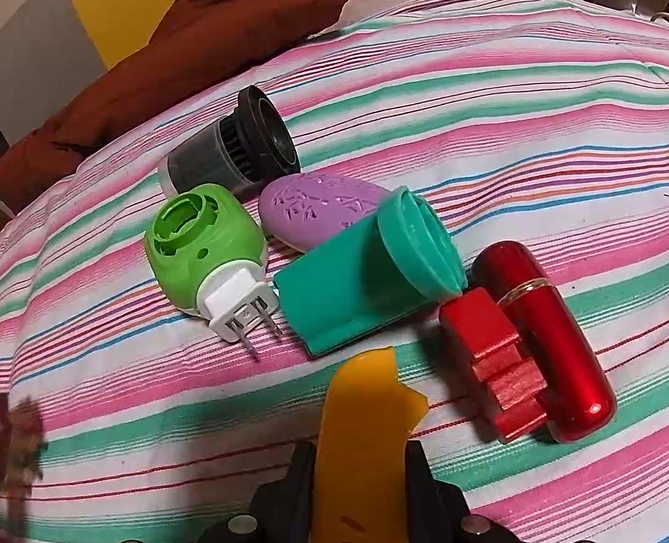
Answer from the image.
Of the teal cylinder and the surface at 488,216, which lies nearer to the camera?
the teal cylinder
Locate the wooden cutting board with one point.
not found
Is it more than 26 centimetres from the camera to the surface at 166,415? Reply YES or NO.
NO
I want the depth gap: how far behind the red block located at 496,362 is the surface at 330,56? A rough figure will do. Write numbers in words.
nineteen centimetres
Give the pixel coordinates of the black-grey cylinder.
233,146
